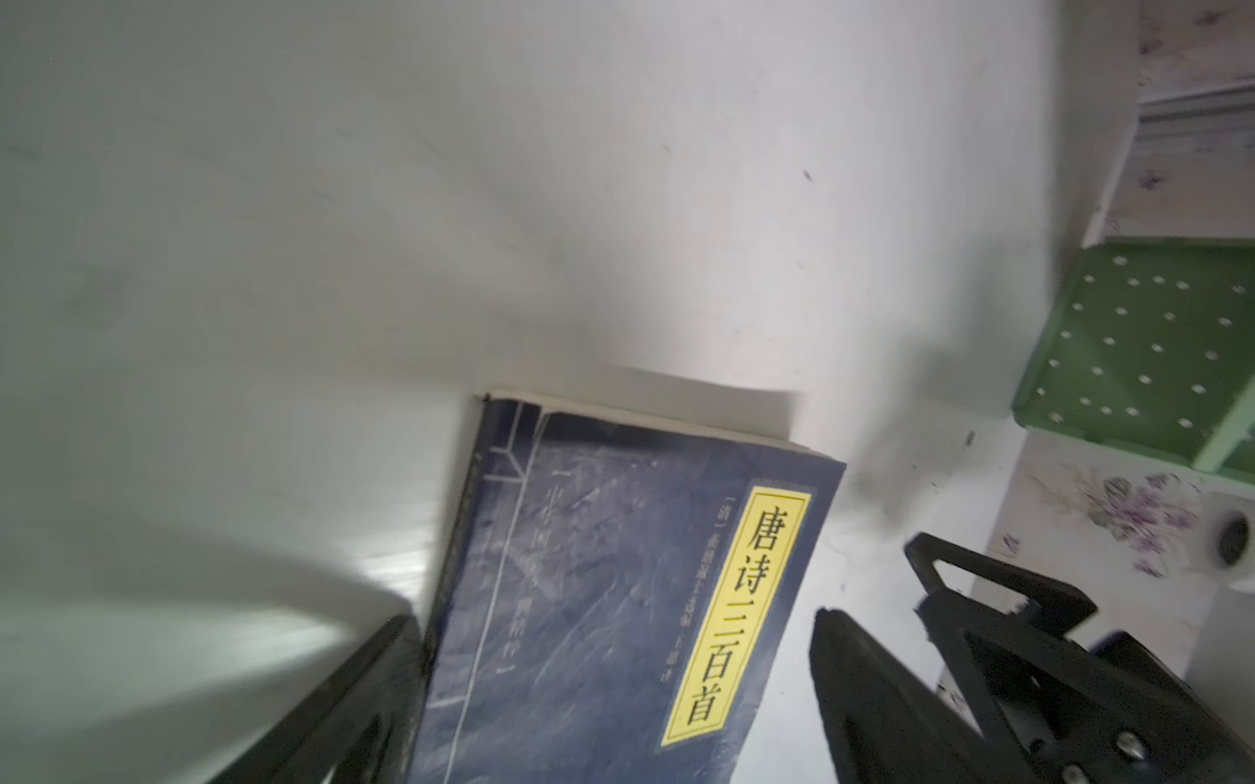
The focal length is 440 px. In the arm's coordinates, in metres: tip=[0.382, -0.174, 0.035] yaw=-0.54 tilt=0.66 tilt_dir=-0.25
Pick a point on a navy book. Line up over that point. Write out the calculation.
Navy book: pixel (577, 543)
Going straight down, the gripper lands at: (567, 588)
Offset right in the picture: about 0.003 m
Offset up in the picture: about 0.011 m
Picture right, in the arm's axes = (cos(yaw), sin(yaw)) = (cos(-0.54), sin(-0.54)) = (0.858, -0.514)
Picture up, in the arm's axes = (-sin(yaw), cos(yaw)) = (0.514, 0.858)
Move = offset right * picture right + offset up * picture up = 0.003 * (0.858, -0.514) + 0.011 * (0.514, 0.858) = (0.008, 0.008) m
Target = tip + move = (0.382, -0.174) + (0.008, 0.008) = (0.390, -0.166) m
Length of the move = sqrt(0.008^2 + 0.008^2) = 0.011 m
Lined up before moving (within 0.02 m)? 0.011 < 0.02, so yes
